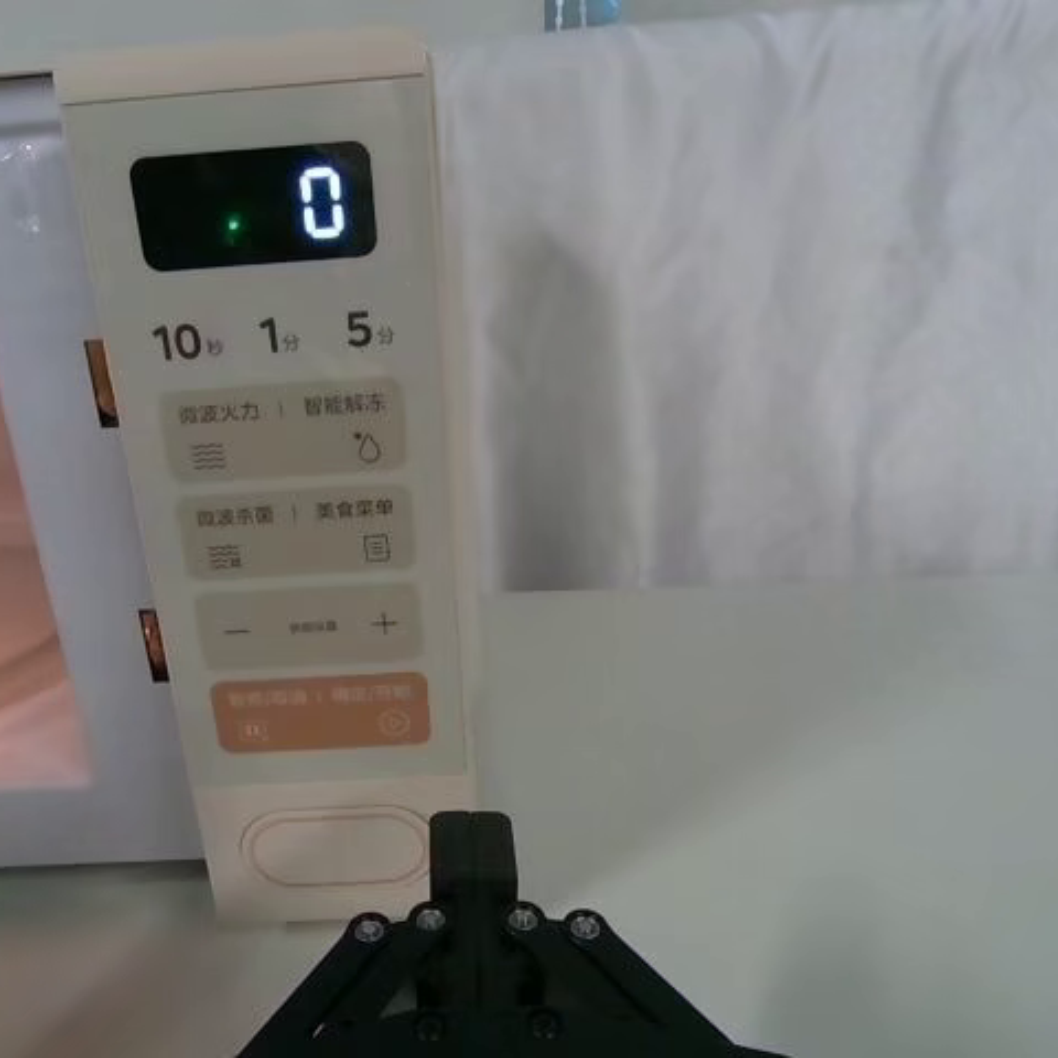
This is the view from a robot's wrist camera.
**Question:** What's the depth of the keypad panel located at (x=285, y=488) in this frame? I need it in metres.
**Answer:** Approximately 0.213 metres

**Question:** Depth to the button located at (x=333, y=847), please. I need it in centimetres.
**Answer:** Approximately 25.3 centimetres

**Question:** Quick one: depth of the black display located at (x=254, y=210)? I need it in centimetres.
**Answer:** Approximately 19.0 centimetres

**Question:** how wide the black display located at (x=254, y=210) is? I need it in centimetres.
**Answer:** Approximately 2.4 centimetres

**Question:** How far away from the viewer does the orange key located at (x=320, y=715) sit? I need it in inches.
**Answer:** Approximately 9.3 inches

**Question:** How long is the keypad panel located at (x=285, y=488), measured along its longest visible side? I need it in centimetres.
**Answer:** Approximately 17.3 centimetres

